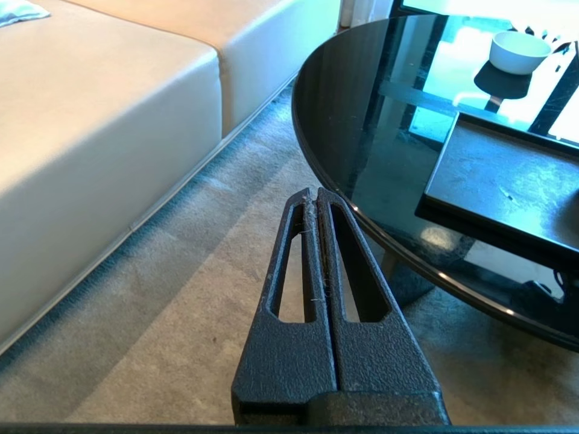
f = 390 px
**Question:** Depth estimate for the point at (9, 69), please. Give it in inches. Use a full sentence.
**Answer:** The point at (9, 69) lies at roughly 29.2 in from the camera.

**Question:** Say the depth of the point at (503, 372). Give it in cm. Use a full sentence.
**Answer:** From where the picture was taken, the point at (503, 372) is about 84.2 cm away.

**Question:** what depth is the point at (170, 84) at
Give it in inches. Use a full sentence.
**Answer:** The point at (170, 84) lies at roughly 31.9 in from the camera.

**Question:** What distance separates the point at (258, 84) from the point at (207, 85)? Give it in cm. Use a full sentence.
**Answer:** The direct distance between the point at (258, 84) and the point at (207, 85) works out to 26.0 cm.

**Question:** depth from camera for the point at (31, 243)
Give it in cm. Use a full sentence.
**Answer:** The point at (31, 243) sits 62.8 cm from the camera.

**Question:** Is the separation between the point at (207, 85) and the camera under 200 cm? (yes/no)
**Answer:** yes

